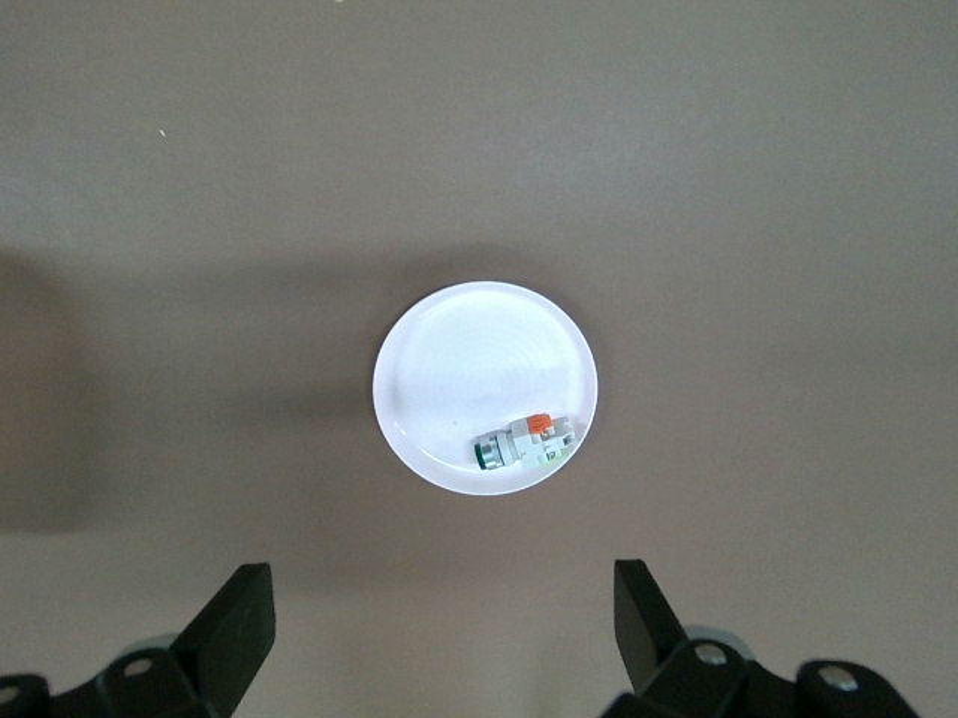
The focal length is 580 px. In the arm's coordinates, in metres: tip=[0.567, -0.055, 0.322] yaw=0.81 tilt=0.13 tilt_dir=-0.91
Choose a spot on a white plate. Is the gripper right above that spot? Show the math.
White plate: at (484, 355)
Where the gripper would land: (472, 337)
Error right in the image ≈ 0.010 m
Error up in the image ≈ -0.016 m
Image right, in the arm's axes = (cos(yaw), sin(yaw)) = (cos(0.81), sin(0.81)) = (0.689, 0.724)
Image up, in the arm's axes = (-sin(yaw), cos(yaw)) = (-0.724, 0.689)
Move = error right × image right + error up × image up = 0.010 × (0.689, 0.724) + (-0.016) × (-0.724, 0.689) = (0.018, -0.004) m
Target = tip + move = (0.567, -0.055) + (0.018, -0.004) = (0.585, -0.059) m
Distance to move = √(0.018² + (-0.004)²) = 0.018 m
Lined up (within 0.02 m)? 0.018 < 0.02, so yes
